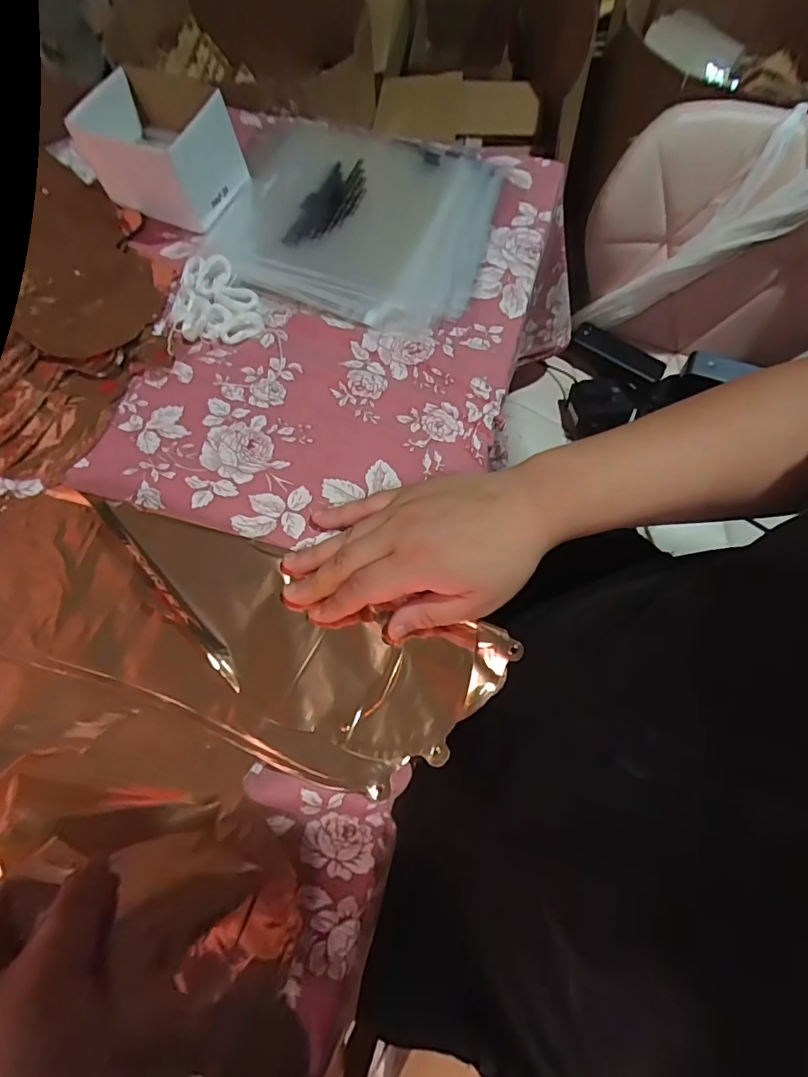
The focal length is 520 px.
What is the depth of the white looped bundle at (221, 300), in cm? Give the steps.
Edge pixels: (167, 313), (265, 313)
True size ≈ 8.9 cm
Apparent size = 265 - 167 = 98 px
Distance = focal length × true size / apparent size = 520 × 8.9 / 98 = 47.2 cm
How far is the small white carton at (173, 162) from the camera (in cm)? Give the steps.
Edge pixels: (102, 81), (226, 206)
True size ≈ 17.2 cm
Apparent size = √((226 - 102)² + (206 - 81)²) = 176 px
Distance = focal length × true size / apparent size = 520 × 17.2 / 176 = 50.8 cm
